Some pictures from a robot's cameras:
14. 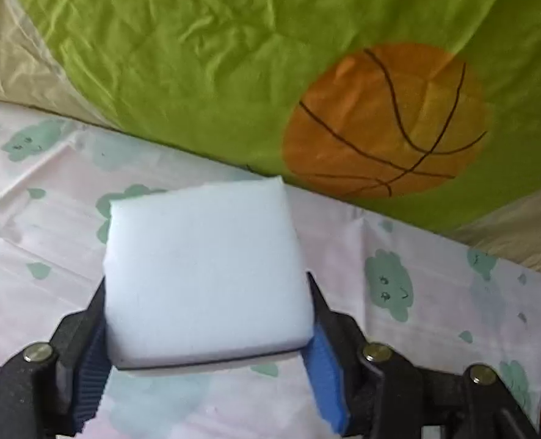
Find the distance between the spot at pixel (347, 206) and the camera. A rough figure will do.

0.31 m, roughly.

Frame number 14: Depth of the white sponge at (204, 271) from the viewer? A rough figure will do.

0.10 m from the camera.

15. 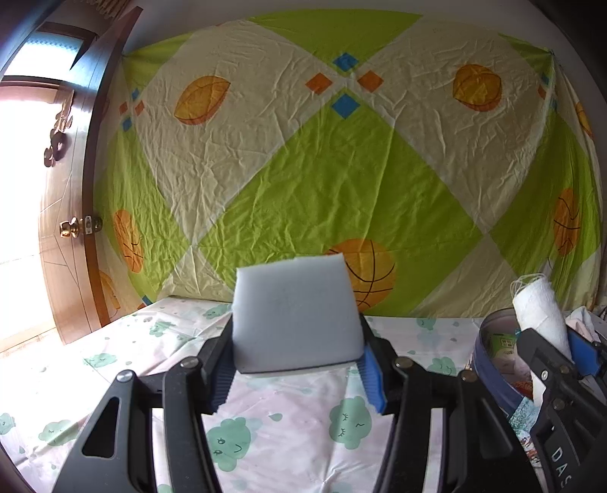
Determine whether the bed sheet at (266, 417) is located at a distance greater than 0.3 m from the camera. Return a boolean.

False

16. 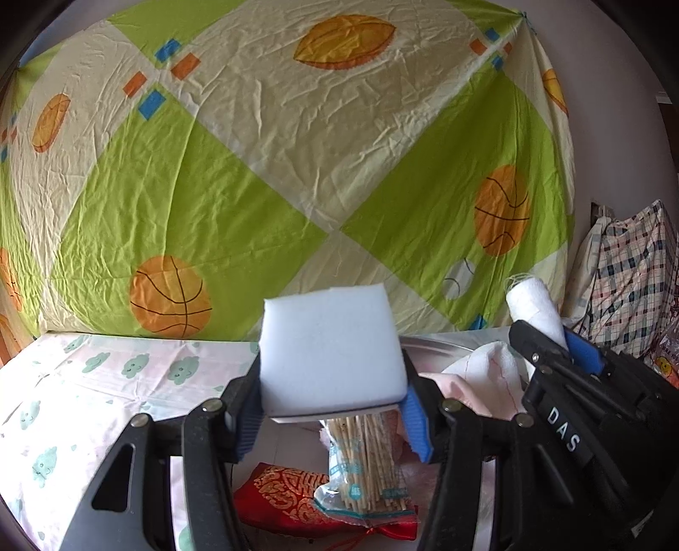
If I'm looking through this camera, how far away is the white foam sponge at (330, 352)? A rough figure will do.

The depth is 0.10 m.

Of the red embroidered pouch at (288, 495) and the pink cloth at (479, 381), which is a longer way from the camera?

The pink cloth lies farther out.

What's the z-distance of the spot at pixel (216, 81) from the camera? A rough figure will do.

0.23 m.

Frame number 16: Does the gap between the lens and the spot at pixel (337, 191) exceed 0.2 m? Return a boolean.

True

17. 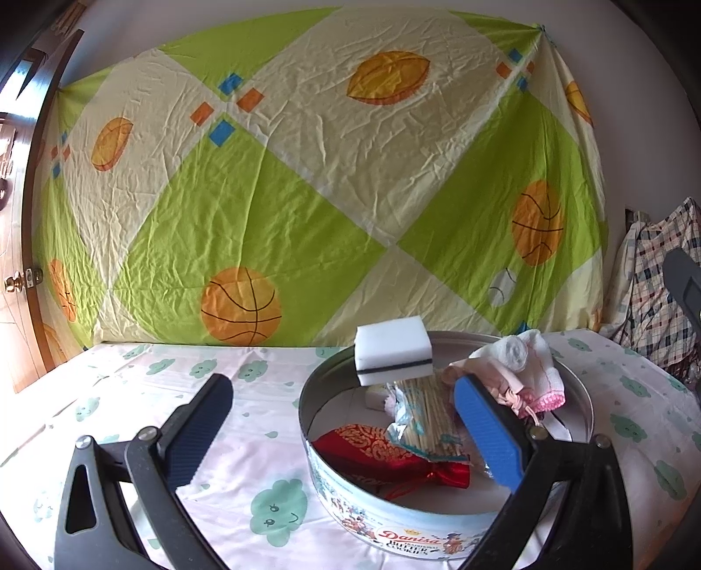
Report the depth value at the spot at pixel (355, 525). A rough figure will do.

Depth: 0.13 m.

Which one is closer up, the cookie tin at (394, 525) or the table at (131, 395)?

The cookie tin is closest.

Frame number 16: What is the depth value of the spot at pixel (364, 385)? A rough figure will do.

Its depth is about 0.09 m.

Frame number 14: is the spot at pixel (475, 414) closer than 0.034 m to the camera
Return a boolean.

False

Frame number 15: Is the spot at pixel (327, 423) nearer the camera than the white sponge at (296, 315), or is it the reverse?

The closer one is the white sponge at (296, 315).

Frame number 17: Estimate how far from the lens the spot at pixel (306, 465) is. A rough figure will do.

Its depth is about 0.21 m.

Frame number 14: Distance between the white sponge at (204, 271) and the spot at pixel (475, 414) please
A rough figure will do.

Straight line: 0.08 m.

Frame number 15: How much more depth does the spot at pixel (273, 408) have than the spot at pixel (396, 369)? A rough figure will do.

The spot at pixel (273, 408) is 0.13 m farther back.

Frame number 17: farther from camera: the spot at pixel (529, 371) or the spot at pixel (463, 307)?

The spot at pixel (463, 307) sits farther back.

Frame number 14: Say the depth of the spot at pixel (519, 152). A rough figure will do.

Around 0.25 m.

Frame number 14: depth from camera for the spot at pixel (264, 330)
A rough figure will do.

Roughly 0.09 m.

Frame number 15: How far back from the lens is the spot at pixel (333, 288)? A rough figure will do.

The spot at pixel (333, 288) sits about 0.11 m away.

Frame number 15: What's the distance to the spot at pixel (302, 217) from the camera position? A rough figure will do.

It's 0.38 m away.

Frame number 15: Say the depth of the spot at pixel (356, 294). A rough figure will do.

The camera is 0.40 m from the spot at pixel (356, 294).

